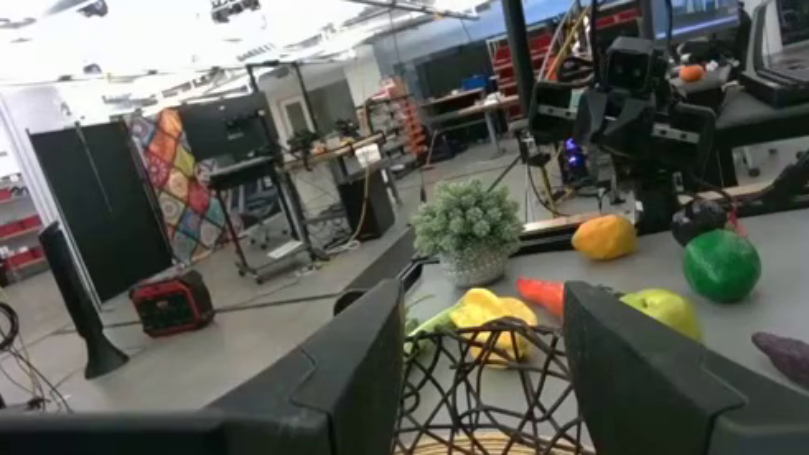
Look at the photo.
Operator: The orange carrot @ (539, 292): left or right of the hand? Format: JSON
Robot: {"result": "right"}
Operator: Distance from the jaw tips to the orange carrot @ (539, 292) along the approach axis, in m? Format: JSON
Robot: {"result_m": 0.342}
